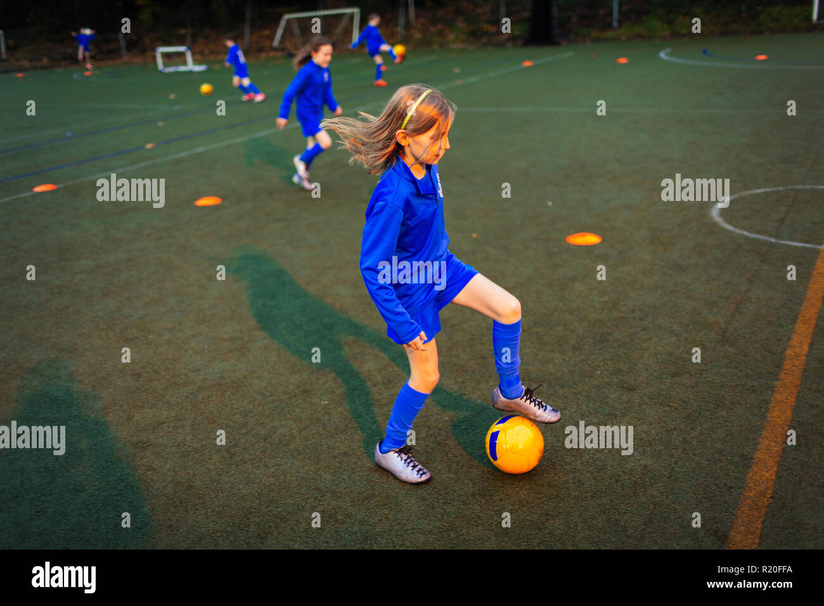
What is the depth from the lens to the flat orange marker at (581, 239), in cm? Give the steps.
Edges: (565, 238), (602, 238)
Real size across the line of sight ≈ 34.8 cm
Size in the image = 602 − 565 = 37 px
Focal length ≈ 680 px
Depth = focal length × real size / size in the image = 680 × 34.8 / 37 = 639.6 cm
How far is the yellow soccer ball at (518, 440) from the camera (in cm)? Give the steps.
Edges: (485, 444), (544, 444)
Real size across the line of sight ≈ 29.5 cm
Size in the image = 544 − 485 = 59 px
Depth = focal length × real size / size in the image = 680 × 29.5 / 59 = 340.0 cm
